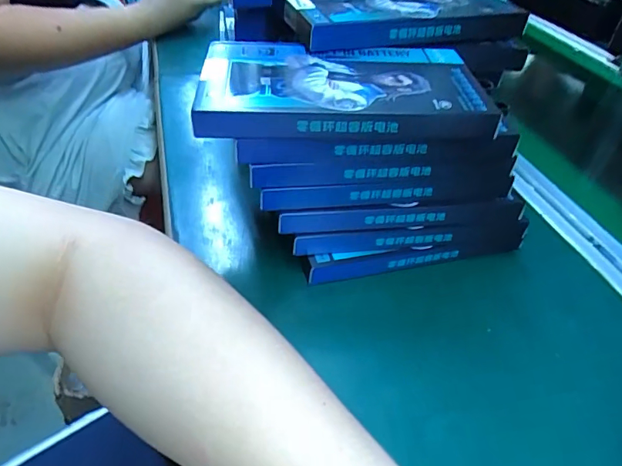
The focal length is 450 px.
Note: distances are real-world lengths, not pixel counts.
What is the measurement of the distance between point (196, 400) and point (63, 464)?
31.2 cm

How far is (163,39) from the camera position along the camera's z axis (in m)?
0.63

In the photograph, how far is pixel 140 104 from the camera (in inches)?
28.52

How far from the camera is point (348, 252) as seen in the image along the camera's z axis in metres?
0.30

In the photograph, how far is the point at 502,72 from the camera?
1.118 ft

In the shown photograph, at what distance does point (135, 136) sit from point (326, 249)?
49.0 cm

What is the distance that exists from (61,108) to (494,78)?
2.055 feet

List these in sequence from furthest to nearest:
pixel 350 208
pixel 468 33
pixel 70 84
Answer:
pixel 70 84 > pixel 468 33 > pixel 350 208

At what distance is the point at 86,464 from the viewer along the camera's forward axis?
0.41 meters

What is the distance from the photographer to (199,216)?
0.36 meters

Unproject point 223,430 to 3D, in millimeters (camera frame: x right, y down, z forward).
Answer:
(-34, 77, 176)

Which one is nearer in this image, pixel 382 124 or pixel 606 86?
pixel 382 124

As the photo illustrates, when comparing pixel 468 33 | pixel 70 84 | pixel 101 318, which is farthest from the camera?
pixel 70 84

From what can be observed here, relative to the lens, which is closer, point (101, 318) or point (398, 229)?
point (101, 318)

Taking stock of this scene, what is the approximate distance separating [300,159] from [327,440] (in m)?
0.15

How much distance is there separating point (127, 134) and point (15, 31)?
0.610 ft

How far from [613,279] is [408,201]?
171mm

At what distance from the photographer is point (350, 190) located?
0.918 ft

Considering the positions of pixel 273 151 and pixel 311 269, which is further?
pixel 311 269

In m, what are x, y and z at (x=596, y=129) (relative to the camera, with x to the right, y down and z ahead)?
(0.443, -0.162, 0.705)

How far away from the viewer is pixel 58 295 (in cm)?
21.1

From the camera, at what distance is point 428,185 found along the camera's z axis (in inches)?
11.36

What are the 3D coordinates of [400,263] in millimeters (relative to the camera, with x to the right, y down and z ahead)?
(63, 21, 316)
